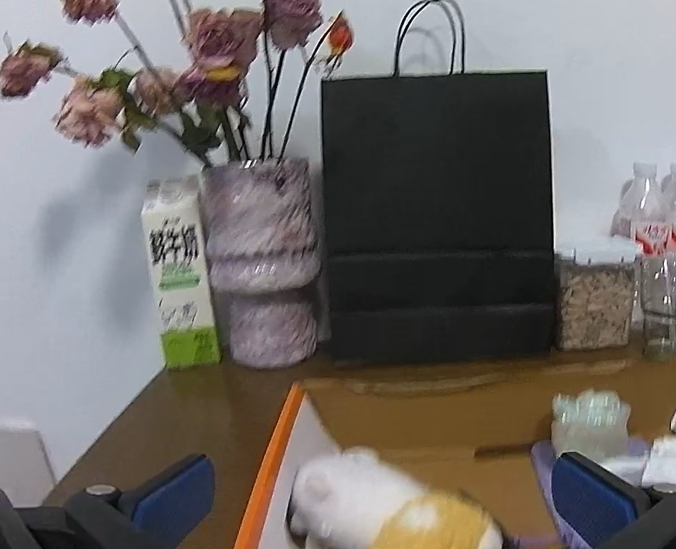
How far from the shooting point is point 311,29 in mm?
491

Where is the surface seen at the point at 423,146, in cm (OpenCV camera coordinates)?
(9.1, -14.0, 56.3)

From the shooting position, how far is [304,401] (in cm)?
38.3

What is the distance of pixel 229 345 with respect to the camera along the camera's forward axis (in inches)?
27.38

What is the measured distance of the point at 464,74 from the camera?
1.780 ft

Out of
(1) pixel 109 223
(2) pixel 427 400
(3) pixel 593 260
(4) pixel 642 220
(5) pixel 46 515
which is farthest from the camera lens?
(1) pixel 109 223

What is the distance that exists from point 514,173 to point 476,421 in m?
0.289

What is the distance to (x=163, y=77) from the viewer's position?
22.41 inches

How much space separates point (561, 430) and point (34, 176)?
2.624ft

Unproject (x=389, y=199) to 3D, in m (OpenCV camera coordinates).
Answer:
(0.056, -0.082, 0.577)

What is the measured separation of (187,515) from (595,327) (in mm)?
575

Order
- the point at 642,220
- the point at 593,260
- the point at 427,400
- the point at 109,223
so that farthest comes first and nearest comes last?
the point at 109,223 → the point at 642,220 → the point at 593,260 → the point at 427,400

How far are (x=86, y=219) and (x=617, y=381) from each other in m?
0.724

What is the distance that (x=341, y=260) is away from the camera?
0.594 m

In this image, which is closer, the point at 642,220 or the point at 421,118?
the point at 421,118

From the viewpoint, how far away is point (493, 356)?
0.589 meters

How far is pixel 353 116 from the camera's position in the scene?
22.34 inches

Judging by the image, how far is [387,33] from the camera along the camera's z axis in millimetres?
638

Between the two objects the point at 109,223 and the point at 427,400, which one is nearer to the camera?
the point at 427,400

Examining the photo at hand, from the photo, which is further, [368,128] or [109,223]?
[109,223]

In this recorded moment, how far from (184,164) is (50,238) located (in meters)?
0.262

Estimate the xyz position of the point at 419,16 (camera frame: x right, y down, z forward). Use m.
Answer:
(0.099, -0.338, 0.629)

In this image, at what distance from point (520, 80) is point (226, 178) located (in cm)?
33.7
